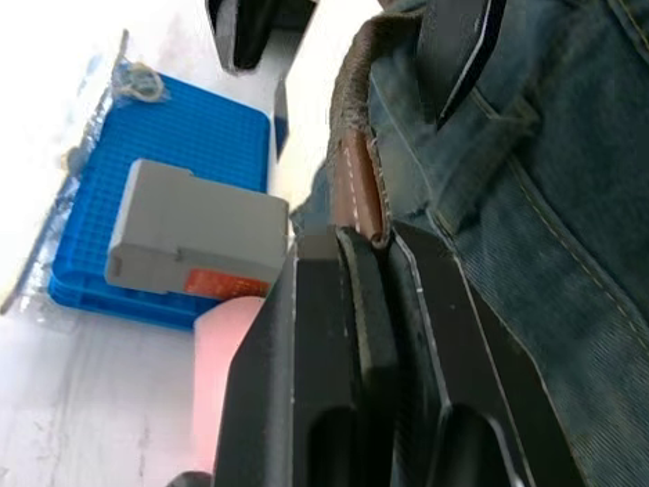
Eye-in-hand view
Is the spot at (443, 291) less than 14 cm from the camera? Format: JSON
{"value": true}
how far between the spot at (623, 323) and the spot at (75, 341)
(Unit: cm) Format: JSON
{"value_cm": 53.8}
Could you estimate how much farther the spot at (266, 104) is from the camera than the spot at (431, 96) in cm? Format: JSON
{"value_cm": 72.2}
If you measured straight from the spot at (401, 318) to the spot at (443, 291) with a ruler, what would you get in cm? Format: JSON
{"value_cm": 0.6}
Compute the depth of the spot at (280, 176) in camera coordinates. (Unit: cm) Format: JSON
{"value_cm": 69.4}
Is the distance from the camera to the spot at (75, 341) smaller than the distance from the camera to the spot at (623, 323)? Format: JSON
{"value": false}
